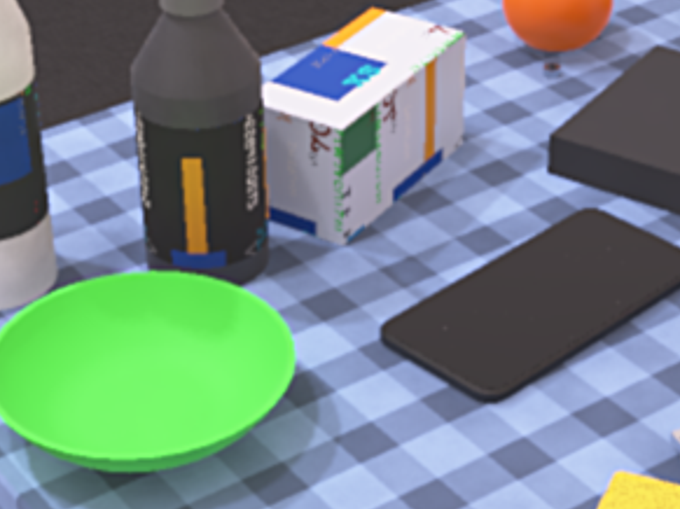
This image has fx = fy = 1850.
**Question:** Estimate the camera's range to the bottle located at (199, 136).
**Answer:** 873 mm

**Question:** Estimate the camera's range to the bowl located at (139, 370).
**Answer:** 863 mm

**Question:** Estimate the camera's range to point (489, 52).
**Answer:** 1137 mm

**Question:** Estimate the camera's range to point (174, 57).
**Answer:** 863 mm

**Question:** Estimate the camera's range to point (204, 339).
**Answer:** 869 mm

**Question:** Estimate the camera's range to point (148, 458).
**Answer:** 765 mm

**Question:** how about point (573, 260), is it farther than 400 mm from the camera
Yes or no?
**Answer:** yes

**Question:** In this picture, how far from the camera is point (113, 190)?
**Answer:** 1007 mm

